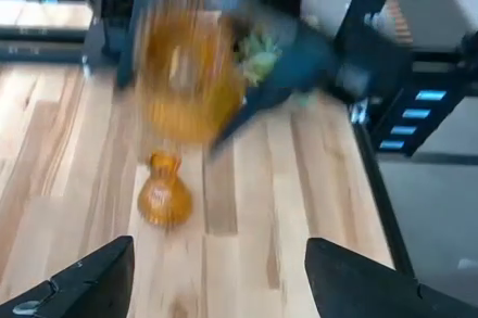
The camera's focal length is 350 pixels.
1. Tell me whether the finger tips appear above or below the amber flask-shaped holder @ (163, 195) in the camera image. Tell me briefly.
The finger tips appear below the amber flask-shaped holder @ (163, 195) in the camera image.
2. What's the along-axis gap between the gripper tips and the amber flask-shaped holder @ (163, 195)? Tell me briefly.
About 29.4 centimetres.
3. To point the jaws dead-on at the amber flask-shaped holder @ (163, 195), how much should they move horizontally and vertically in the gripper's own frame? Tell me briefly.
Shift 4.1 centimetres left and 8.3 centimetres down.
